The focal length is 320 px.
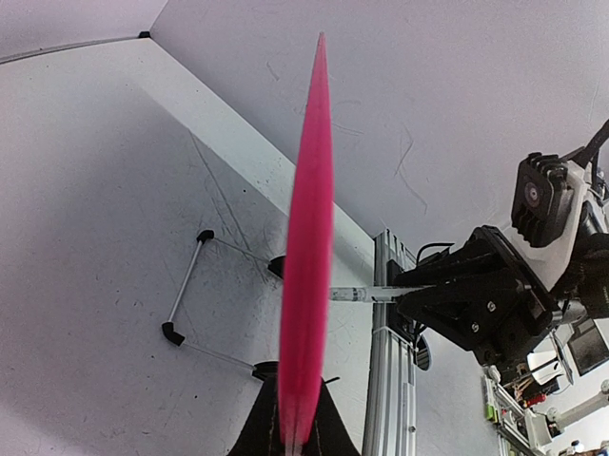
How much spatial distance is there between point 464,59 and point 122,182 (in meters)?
0.641

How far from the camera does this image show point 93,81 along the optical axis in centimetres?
40.2

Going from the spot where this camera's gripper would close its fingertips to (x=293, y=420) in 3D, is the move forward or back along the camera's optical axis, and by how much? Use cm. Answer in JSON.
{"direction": "back", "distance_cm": 3.4}

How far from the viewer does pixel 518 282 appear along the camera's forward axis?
0.170 metres

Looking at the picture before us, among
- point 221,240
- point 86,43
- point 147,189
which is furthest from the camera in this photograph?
point 86,43

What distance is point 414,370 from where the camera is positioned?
516 millimetres

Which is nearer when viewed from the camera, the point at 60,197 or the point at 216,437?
the point at 216,437

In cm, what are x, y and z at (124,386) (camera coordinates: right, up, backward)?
(-14.4, -13.7, -22.0)

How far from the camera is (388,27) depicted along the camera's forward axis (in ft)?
1.774

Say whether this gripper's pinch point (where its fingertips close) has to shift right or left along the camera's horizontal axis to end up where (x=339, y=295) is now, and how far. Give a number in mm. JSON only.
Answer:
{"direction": "right", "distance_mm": 25}

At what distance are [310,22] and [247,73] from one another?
175 millimetres

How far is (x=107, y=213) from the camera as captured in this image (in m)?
0.308

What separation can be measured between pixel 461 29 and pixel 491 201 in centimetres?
39.0

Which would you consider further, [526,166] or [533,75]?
[533,75]

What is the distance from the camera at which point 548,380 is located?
3240 millimetres

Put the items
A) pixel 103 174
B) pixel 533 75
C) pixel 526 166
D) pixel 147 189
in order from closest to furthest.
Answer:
pixel 526 166, pixel 103 174, pixel 147 189, pixel 533 75

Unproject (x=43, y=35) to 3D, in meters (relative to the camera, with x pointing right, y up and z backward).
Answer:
(-0.410, 0.302, -0.351)

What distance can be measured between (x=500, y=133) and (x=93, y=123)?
74.8 cm

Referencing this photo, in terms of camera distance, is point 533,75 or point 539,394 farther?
point 539,394

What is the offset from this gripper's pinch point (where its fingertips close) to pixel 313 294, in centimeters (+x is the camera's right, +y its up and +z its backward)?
(0.3, 3.9, 3.7)

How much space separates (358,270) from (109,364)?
0.477m

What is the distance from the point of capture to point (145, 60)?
1.757ft

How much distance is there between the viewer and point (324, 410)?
0.070 metres

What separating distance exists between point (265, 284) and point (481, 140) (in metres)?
0.540

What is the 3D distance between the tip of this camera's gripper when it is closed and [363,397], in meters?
0.384

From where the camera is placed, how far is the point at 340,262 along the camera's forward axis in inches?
23.03

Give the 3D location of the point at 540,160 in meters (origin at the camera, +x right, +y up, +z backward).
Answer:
(0.143, 0.036, -0.151)
